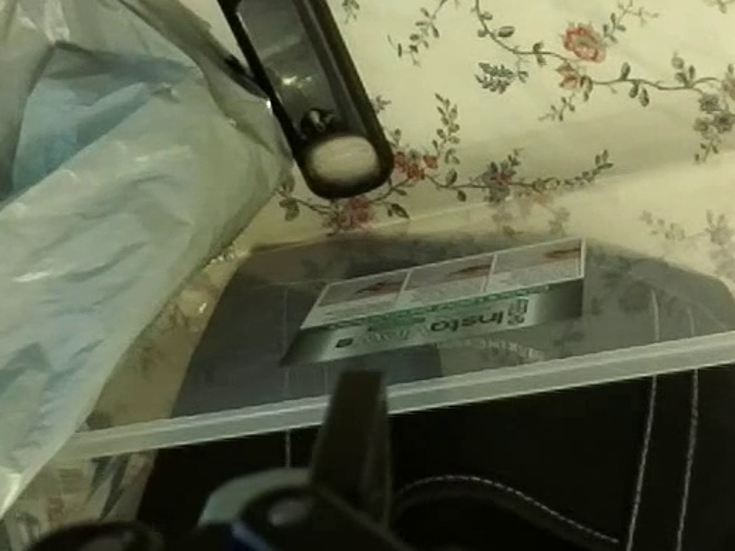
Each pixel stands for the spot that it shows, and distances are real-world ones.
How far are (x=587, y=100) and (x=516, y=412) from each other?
0.204 m

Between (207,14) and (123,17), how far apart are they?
56mm

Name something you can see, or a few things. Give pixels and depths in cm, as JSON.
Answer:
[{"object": "black bag", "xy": [586, 456], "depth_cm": 54.3}]

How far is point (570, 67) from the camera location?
61.2 cm

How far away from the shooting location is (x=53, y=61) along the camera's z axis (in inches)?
23.83

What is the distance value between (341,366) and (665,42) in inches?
10.82

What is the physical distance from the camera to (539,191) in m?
0.660

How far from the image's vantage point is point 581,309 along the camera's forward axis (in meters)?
0.474

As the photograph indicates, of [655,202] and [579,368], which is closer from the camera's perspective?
[579,368]

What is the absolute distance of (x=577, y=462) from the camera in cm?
53.7

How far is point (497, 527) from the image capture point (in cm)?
50.0

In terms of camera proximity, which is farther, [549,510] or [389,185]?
[389,185]

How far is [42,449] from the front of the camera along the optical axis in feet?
1.588

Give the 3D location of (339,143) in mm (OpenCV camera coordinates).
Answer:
(-16, -82, 656)

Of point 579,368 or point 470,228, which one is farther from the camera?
point 470,228

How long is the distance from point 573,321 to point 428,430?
0.101 m

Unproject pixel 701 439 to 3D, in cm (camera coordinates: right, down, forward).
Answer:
(17.9, 8.8, 54.3)

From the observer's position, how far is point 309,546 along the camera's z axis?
0.360 ft
